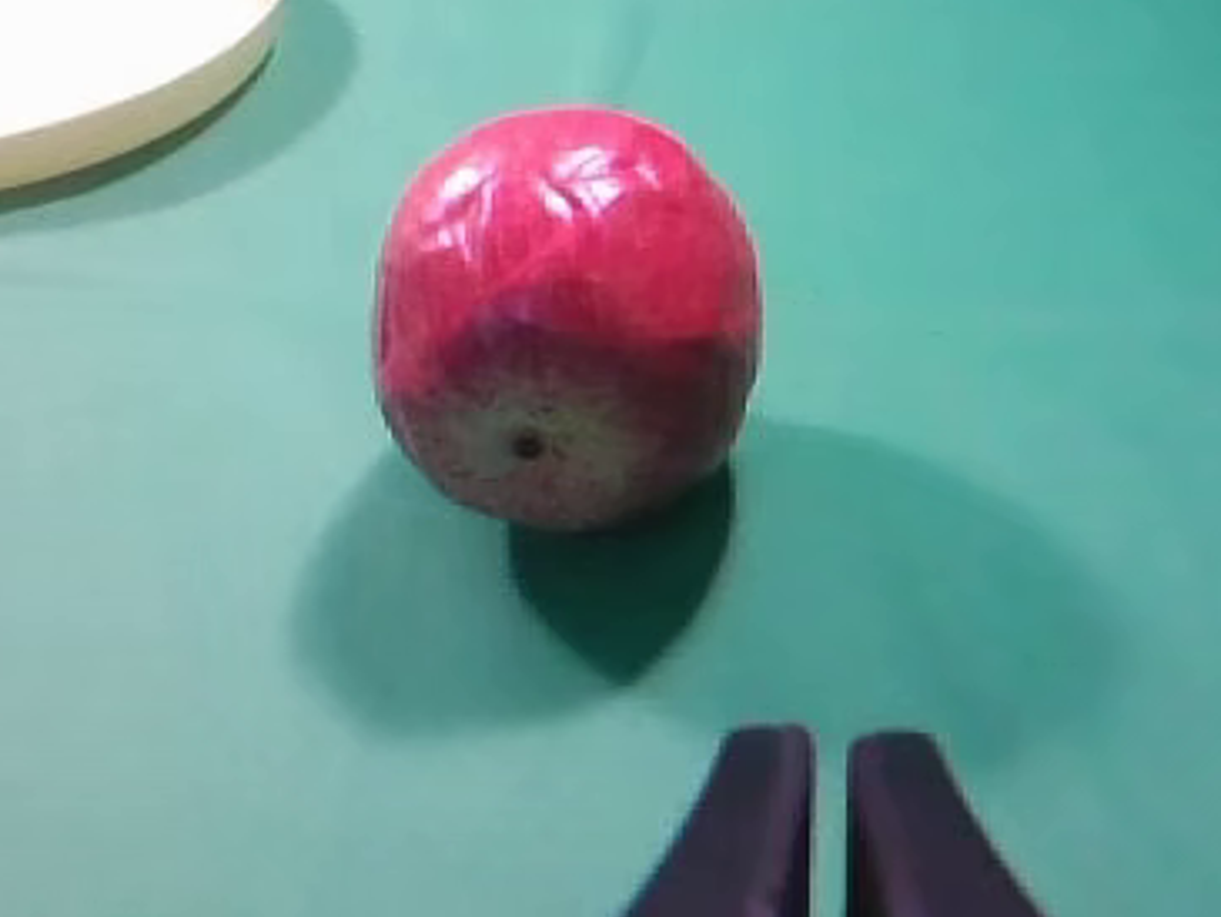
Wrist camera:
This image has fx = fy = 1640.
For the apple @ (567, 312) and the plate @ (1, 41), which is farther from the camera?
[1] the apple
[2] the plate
[2] the plate
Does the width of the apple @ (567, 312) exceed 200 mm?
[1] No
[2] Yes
[1] No
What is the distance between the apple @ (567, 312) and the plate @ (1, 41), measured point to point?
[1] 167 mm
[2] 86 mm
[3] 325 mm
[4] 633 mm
[3] 325 mm
